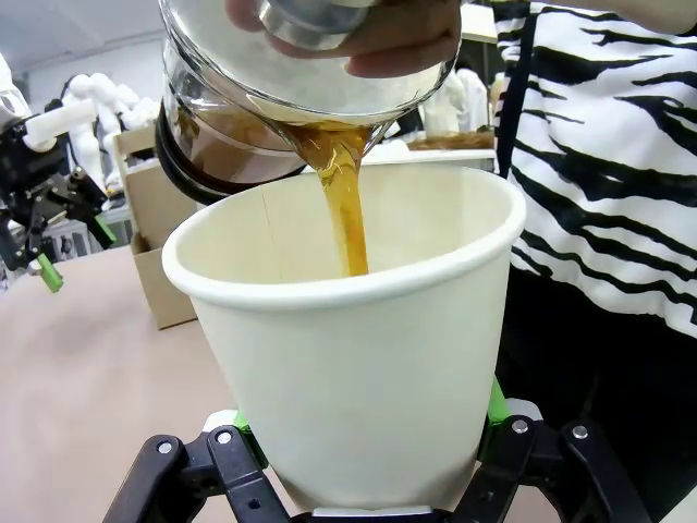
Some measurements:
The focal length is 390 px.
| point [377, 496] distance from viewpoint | 3 in |
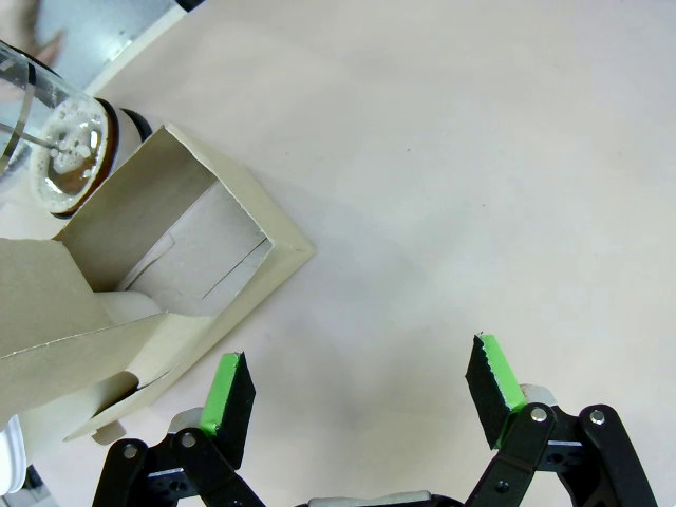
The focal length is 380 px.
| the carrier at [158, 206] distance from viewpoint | 9 in |
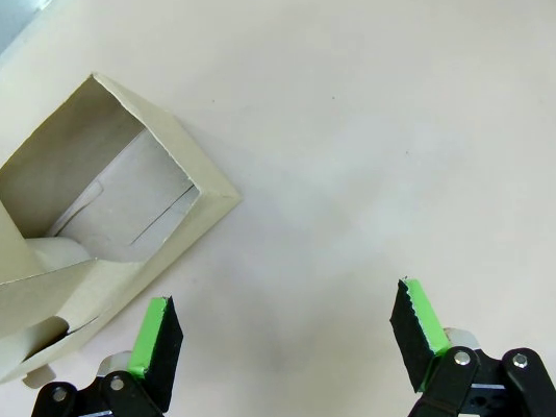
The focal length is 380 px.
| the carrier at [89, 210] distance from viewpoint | 10 in |
